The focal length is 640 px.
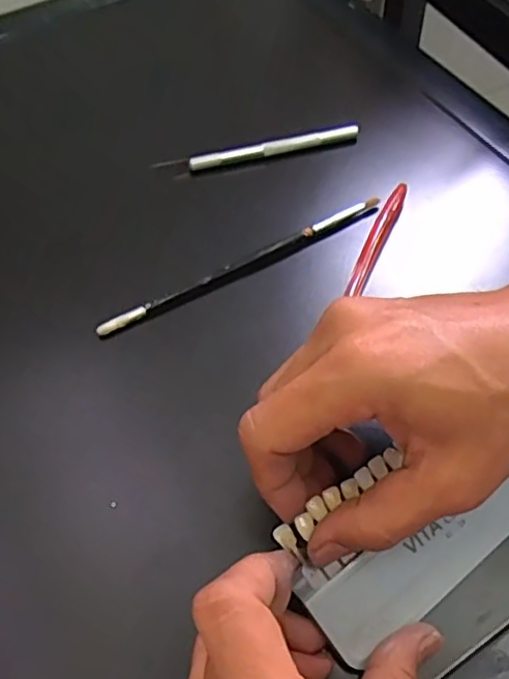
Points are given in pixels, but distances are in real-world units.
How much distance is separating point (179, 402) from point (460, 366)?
352 mm

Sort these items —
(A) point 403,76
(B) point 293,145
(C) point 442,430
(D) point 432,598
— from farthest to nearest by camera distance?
(A) point 403,76
(B) point 293,145
(D) point 432,598
(C) point 442,430

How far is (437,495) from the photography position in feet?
0.765

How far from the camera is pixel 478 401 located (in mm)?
225

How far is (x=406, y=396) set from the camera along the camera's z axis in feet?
0.730

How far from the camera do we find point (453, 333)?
232 millimetres

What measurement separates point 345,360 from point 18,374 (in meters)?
0.377

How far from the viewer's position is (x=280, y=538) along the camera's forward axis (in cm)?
26.7

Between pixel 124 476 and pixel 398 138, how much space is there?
349 mm

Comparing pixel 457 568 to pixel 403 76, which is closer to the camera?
pixel 457 568

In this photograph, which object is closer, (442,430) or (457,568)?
(442,430)

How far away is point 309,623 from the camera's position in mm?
258

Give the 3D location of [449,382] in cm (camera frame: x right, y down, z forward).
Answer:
(6.9, 1.5, 22.3)

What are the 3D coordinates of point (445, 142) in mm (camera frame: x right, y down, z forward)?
(137, -140, 462)

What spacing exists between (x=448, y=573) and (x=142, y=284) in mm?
346

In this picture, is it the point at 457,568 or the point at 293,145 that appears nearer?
the point at 457,568

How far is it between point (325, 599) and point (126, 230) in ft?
1.144

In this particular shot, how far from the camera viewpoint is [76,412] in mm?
535

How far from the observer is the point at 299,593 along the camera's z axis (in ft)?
0.851

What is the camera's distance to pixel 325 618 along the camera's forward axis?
0.257 meters

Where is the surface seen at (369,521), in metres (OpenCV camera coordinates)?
(0.045, 0.071, 0.243)

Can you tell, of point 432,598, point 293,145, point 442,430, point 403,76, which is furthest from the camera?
point 403,76

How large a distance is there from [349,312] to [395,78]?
1.061 feet
